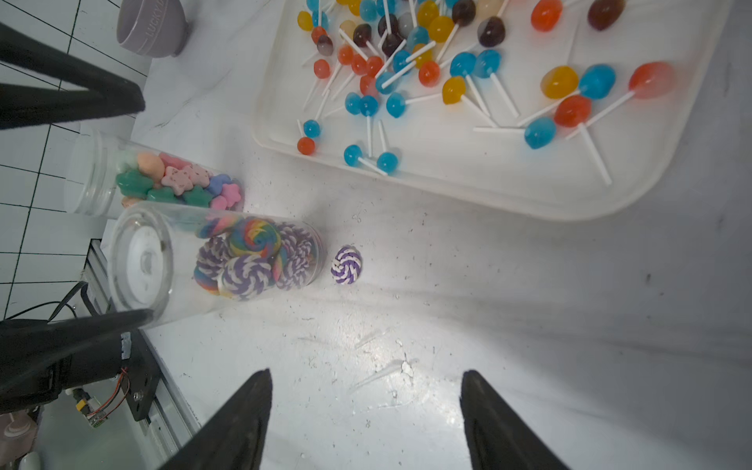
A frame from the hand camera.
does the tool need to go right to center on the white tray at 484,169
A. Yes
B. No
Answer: A
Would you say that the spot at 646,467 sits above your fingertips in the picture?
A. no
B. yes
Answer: A
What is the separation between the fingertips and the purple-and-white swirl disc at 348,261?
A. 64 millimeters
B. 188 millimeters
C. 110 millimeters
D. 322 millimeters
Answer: C
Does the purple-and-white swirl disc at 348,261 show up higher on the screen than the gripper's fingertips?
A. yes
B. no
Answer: A
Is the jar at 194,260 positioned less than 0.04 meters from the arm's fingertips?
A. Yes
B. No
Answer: B
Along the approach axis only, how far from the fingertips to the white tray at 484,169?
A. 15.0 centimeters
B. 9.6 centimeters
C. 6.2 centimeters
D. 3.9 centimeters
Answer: B
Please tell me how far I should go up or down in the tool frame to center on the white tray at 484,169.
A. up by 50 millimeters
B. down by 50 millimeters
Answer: A
